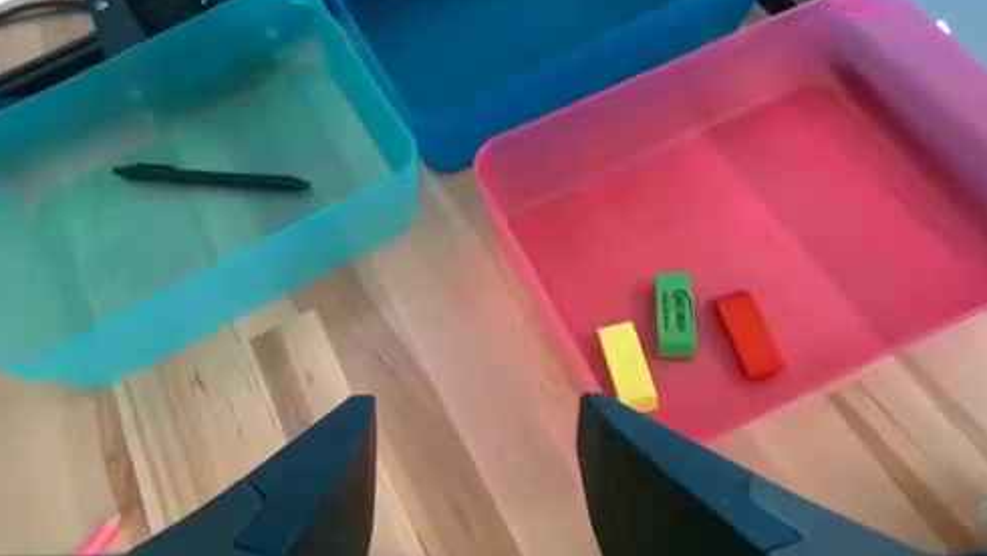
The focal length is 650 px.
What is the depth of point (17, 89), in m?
0.493
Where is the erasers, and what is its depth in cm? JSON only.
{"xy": [683, 333], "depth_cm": 35.3}
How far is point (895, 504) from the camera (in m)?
0.314
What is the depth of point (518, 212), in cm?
40.8
